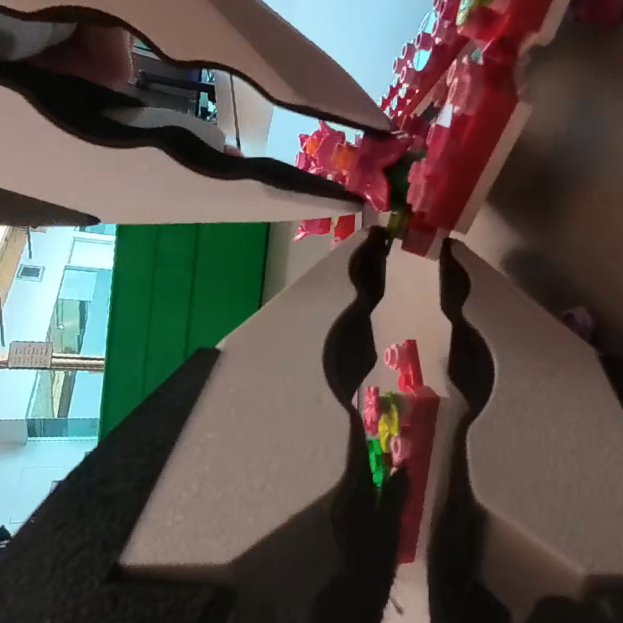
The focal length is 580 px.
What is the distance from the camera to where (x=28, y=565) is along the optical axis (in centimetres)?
7.1

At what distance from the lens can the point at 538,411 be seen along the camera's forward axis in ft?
0.262

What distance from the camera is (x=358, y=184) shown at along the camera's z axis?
0.140m

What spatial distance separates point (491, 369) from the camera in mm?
89

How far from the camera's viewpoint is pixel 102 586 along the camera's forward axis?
0.067 m

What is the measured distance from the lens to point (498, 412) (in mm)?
80

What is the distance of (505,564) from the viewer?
6.7 centimetres

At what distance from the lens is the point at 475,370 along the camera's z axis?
0.095 m

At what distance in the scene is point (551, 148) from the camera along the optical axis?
121 mm
